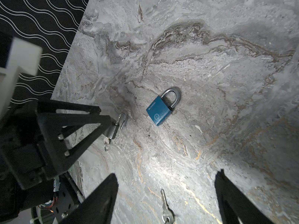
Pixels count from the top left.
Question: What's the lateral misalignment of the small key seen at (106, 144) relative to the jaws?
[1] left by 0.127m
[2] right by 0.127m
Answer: 1

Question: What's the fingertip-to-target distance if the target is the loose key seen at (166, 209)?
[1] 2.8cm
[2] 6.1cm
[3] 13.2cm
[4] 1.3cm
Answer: 3

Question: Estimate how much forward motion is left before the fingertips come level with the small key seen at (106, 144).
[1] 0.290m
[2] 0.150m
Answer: 2

